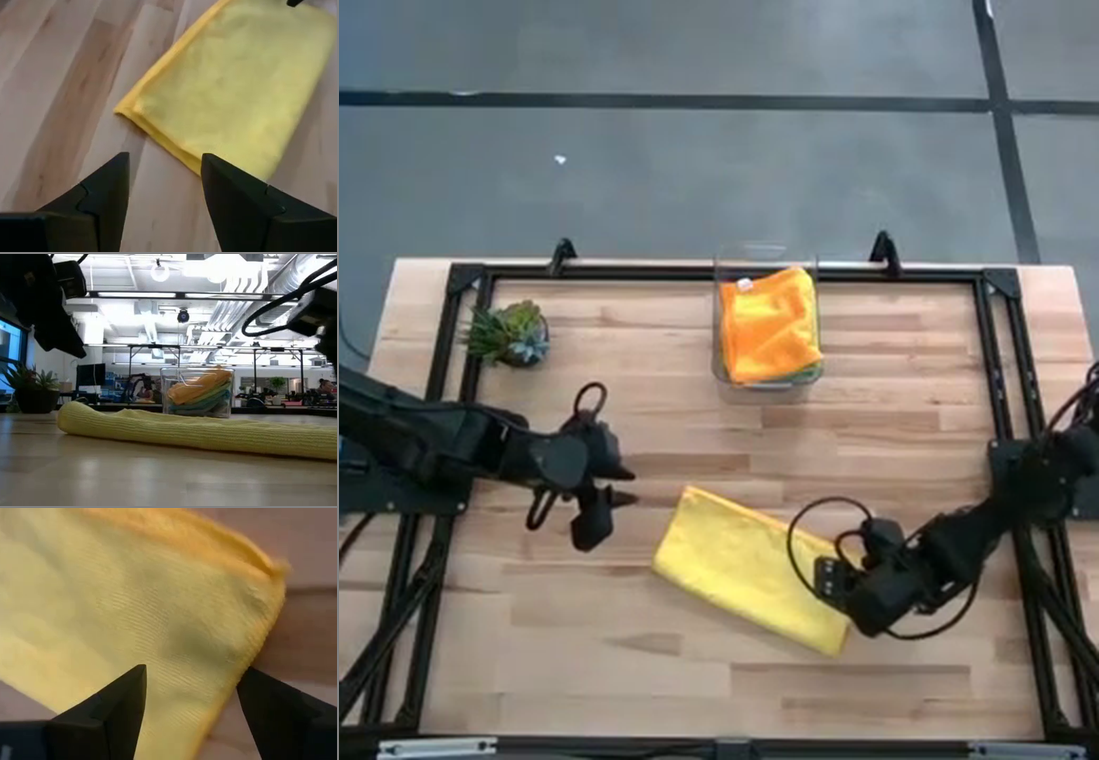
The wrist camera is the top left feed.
Prompt: Is the gripper going to be short of the towel at (238, 82) even after moving 10cm in the direction it points?
Response: yep

Prompt: distance left right from fingers to the towel at (238, 82)? [cm] Tell me briefly.
Response: Taken left-right from the claw, the towel at (238, 82) is located 8.8cm to the right.

